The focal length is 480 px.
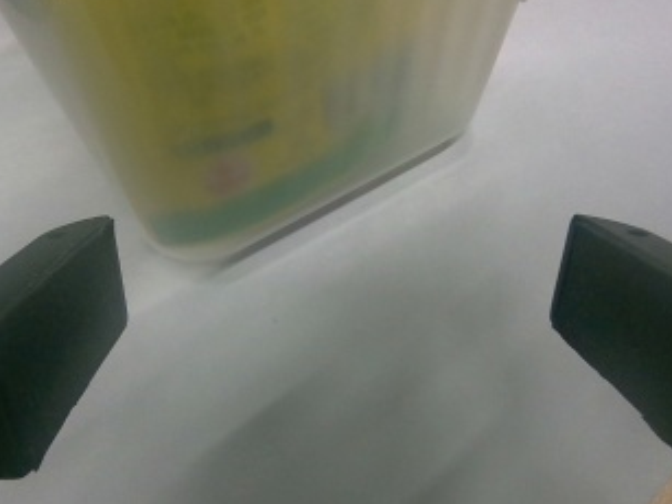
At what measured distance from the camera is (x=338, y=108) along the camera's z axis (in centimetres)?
12.9

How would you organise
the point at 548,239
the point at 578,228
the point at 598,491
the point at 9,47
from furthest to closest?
the point at 9,47 → the point at 548,239 → the point at 598,491 → the point at 578,228

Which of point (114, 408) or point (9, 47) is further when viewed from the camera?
point (9, 47)

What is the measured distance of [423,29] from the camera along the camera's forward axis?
0.126 m

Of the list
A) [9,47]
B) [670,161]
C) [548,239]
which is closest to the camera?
[548,239]

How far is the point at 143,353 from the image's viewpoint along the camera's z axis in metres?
0.132

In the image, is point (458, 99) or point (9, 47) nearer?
point (458, 99)

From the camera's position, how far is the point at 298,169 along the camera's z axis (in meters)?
0.139

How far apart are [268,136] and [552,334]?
0.311 feet

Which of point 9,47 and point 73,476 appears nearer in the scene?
point 73,476

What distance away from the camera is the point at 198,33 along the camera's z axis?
3.53 inches

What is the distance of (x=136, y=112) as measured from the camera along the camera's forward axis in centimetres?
9.7

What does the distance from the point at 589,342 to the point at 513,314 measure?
51 millimetres

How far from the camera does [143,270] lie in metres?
0.150

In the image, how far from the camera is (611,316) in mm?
83

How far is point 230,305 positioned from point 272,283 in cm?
1.4

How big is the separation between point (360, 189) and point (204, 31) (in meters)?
0.089

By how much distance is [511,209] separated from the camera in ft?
0.536

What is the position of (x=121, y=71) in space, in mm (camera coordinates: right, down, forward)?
(-42, -35, 89)

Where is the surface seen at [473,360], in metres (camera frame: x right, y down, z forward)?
(0.037, 0.029, 0.131)

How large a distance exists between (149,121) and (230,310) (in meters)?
0.062

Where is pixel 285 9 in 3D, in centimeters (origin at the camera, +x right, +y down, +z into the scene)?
(-1.1, -5.0, 9.7)

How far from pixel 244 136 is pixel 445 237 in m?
0.074
